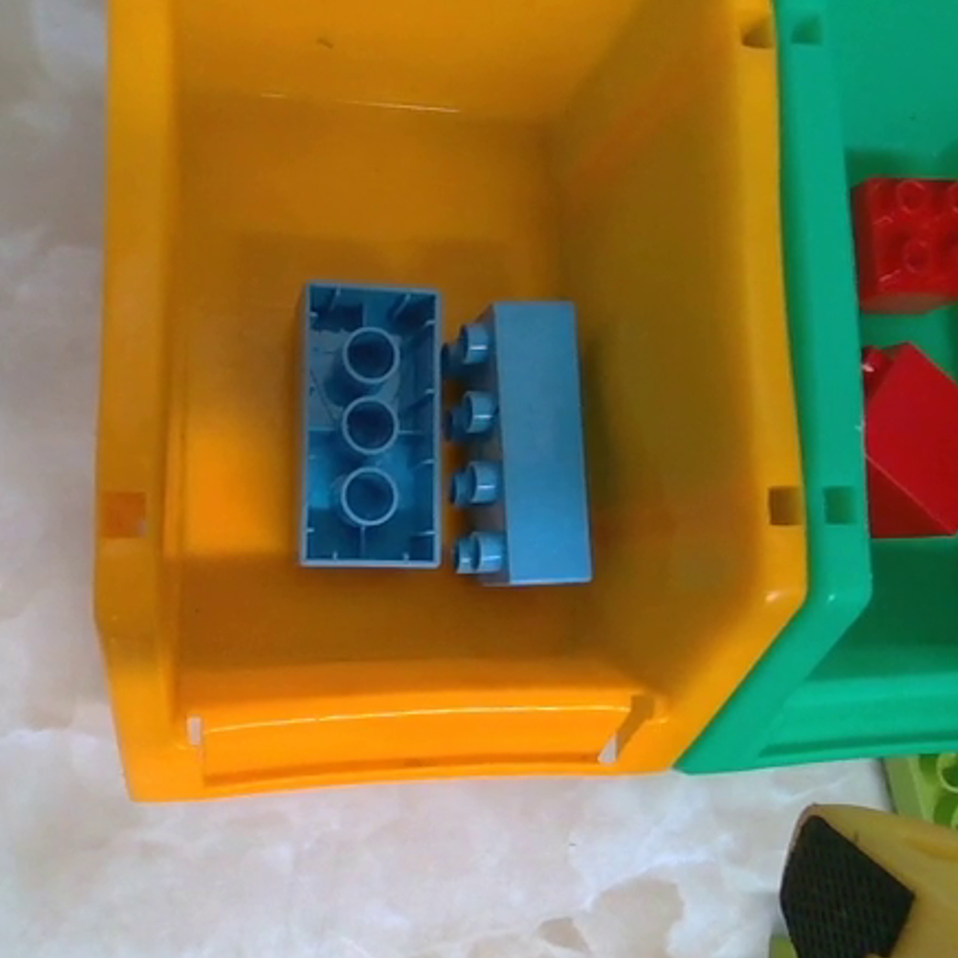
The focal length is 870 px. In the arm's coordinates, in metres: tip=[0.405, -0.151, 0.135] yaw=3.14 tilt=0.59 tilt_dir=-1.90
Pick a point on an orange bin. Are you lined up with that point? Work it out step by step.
Orange bin: pixel (390, 741)
Going straight down, the gripper lands at: (273, 743)
Gap right in the picture ≈ 0.024 m
Gap up in the picture ≈ 0.000 m
Picture right, in the arm's axes = (cos(yaw), sin(yaw)) = (cos(3.14), sin(3.14)) = (-1.000, 0.002)
Picture up, in the arm's axes = (-sin(yaw), cos(yaw)) = (-0.002, -1.000)
Move = gap right × picture right + gap up × picture up = 0.024 × (-1.000, 0.002) + 0.000 × (-0.002, -1.000) = (-0.024, 0.000) m
New position = tip + move = (0.405, -0.151) + (-0.024, 0.000) = (0.381, -0.151) m
Length of the move = √((-0.024)² + 0.000²) = 0.024 m
Lined up (within 0.02 m)? 0.024 ≥ 0.02, so no
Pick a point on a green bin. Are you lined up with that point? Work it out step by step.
Green bin: pixel (807, 697)
Going straight down, the gripper lands at: (273, 743)
Gap right in the picture ≈ 0.115 m
Gap up in the picture ≈ 0.008 m
Picture right, in the arm's axes = (cos(yaw), sin(yaw)) = (cos(3.14), sin(3.14)) = (-1.000, 0.002)
Picture up, in the arm's axes = (-sin(yaw), cos(yaw)) = (-0.002, -1.000)
Move = gap right × picture right + gap up × picture up = 0.115 × (-1.000, 0.002) + 0.008 × (-0.002, -1.000) = (-0.115, -0.008) m
New position = tip + move = (0.405, -0.151) + (-0.115, -0.008) = (0.290, -0.159) m
Length of the move = √((-0.115)² + (-0.008)²) = 0.115 m
Lined up (within 0.02 m)? 0.115 ≥ 0.02, so no
